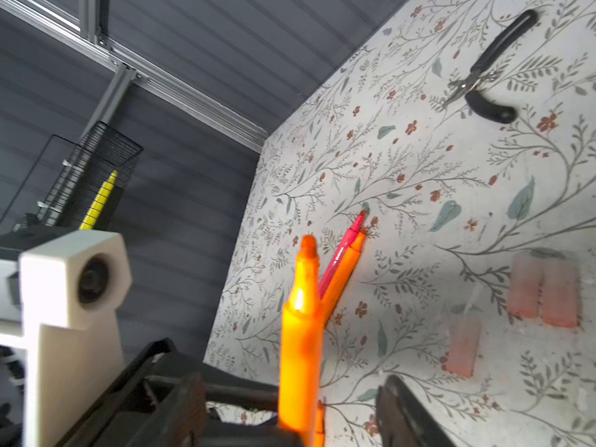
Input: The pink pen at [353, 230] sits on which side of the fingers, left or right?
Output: From what I can see, right.
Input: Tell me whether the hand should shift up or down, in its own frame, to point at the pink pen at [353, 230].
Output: It's down.
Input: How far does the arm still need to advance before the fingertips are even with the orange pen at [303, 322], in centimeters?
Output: Approx. 1.8 centimeters.
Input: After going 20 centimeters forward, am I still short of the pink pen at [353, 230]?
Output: Yes.
